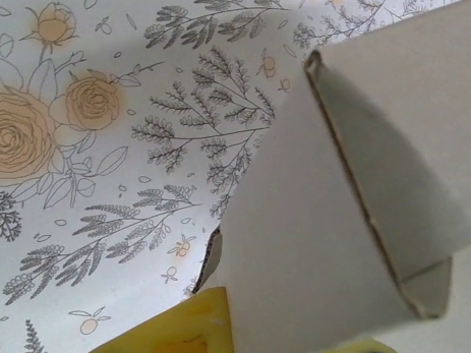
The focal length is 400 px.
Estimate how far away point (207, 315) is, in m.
0.08
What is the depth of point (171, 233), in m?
0.23
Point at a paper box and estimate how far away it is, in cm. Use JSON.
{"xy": [412, 133], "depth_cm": 5.1}
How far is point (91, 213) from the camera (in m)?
0.20
